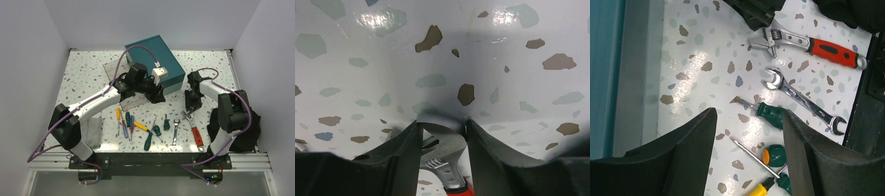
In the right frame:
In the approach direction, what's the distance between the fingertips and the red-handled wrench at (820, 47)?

212 mm

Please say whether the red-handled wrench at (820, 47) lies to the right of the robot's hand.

yes

